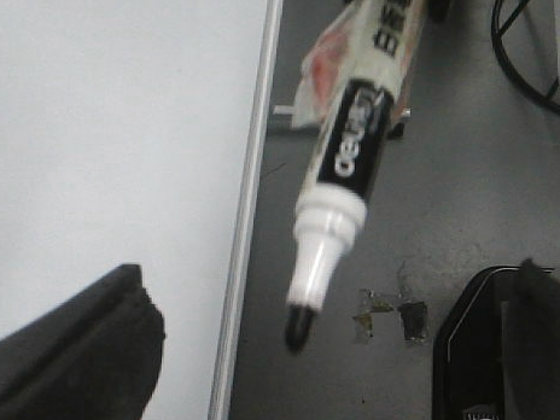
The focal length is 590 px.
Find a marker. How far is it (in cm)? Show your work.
Location: (331, 208)
Endpoints: (314, 151), (375, 169)
Size in pixels = sqrt((375 - 314)^2 + (169 - 151)^2) = 64 px
Actual size: about 1.4 cm
Depth = focal length * actual size / size in pixels = 590 * 1.4 / 64 = 12.9 cm
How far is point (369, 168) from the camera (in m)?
0.128
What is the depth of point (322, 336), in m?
1.089
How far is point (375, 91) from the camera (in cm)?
13.7
